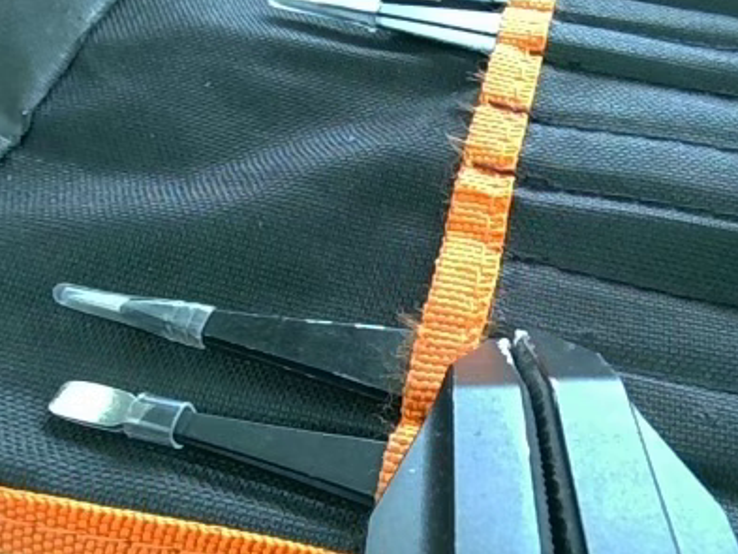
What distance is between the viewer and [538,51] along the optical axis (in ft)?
0.465

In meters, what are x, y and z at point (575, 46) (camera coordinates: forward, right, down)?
(0.143, 0.041, -0.046)

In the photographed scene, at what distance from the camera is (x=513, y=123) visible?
0.424 feet

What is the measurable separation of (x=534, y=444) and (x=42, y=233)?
86 mm

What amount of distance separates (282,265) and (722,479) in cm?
7.0

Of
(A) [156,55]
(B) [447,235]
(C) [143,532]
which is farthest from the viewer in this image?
(A) [156,55]

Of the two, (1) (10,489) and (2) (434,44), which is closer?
(1) (10,489)

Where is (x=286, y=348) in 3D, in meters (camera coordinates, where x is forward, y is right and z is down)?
(0.106, -0.012, 0.010)

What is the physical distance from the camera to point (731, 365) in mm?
101

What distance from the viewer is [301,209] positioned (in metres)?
0.119

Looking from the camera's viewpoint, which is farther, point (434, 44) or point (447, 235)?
point (434, 44)

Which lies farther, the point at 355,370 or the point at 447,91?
the point at 447,91

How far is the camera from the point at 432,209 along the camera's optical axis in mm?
119

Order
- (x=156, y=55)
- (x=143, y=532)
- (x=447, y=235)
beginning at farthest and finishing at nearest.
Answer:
(x=156, y=55)
(x=447, y=235)
(x=143, y=532)

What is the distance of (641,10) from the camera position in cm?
14.9

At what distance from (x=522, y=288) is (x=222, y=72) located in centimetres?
7.2

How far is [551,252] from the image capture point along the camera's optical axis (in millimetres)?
114

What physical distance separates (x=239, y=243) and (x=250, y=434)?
0.104ft

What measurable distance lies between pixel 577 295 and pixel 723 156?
40 millimetres

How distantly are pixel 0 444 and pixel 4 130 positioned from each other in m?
0.060

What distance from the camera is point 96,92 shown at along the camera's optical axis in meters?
0.139

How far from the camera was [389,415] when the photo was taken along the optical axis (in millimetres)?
101

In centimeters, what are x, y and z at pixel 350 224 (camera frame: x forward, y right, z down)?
(11.8, -0.3, -0.8)
